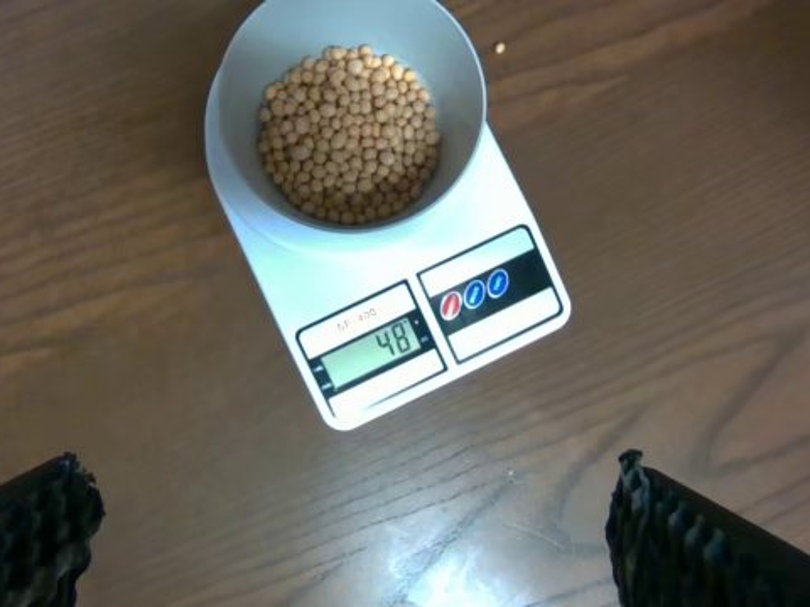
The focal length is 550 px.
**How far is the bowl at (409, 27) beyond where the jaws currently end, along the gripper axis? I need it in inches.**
Approximately 8.8in.

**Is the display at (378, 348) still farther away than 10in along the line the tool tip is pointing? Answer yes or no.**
no

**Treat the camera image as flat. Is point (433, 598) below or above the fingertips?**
In the camera image, point (433, 598) is below the fingertips.

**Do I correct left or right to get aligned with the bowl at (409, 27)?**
Right, as far as I can tell.

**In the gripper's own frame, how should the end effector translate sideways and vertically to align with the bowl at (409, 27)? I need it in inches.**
Shift 1.0in to the right and 3.0in up.

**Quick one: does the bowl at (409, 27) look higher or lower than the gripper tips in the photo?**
The bowl at (409, 27) is higher in the photo.

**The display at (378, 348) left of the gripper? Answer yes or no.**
no

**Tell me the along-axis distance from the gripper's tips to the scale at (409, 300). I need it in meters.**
About 0.198m, forward only.

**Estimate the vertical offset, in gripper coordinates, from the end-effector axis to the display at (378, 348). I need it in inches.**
Move 3.2in down.

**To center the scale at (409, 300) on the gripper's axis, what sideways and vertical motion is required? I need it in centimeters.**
Move 2.8cm to the right and 5.8cm down.

